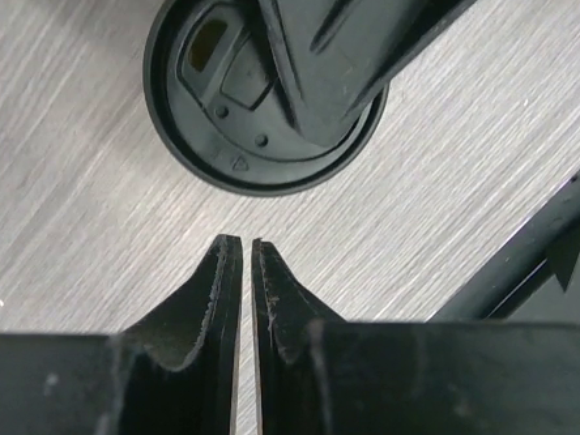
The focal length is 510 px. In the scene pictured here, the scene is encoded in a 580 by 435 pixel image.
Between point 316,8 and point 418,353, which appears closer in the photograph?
point 418,353

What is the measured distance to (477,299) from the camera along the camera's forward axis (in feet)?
1.142

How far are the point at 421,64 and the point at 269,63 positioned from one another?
0.470ft

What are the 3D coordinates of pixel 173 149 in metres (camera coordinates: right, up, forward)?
(-0.041, 0.024, 0.179)

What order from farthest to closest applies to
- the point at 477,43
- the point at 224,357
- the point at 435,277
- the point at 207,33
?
the point at 435,277 → the point at 477,43 → the point at 207,33 → the point at 224,357

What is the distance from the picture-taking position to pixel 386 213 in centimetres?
30.9

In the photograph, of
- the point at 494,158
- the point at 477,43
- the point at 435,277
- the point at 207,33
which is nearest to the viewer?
the point at 207,33

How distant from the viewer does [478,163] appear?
0.306 meters

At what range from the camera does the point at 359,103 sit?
154 millimetres

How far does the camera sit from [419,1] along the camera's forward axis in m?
0.132

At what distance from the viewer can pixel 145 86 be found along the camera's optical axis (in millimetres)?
175

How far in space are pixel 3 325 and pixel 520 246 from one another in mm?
324

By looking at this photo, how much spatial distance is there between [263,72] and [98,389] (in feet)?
0.475

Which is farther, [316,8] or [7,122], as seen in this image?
[7,122]

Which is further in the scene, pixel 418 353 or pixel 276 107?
pixel 276 107

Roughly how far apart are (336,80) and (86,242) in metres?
0.198

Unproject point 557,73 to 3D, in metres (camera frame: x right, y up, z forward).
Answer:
(0.150, 0.081, 0.293)

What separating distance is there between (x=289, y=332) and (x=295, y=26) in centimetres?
8.8

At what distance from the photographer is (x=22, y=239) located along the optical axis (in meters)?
0.281

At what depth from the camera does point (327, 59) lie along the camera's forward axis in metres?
0.143

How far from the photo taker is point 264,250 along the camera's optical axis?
12.9 cm

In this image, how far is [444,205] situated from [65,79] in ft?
0.740

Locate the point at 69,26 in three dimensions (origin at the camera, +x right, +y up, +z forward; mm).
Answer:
(-111, 96, 245)
